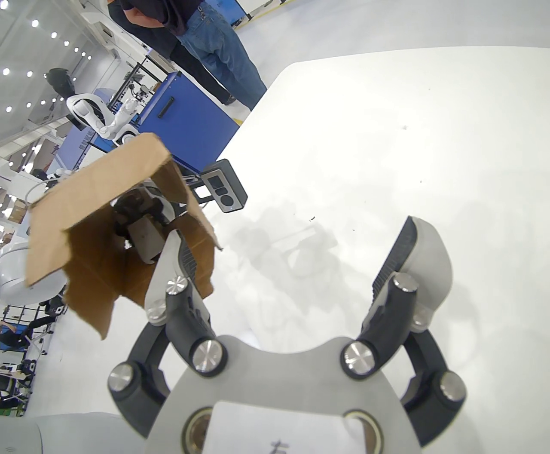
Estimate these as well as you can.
From the camera's viewpoint, the farther of the point at <309, 219> and the point at <259, 175> is the point at <259, 175>.
Measured from the camera, the point at <367, 196> is 31.8 centimetres away.
The actual distance between the point at <367, 196> and the point at <64, 65> is close to 724.5 centimetres.
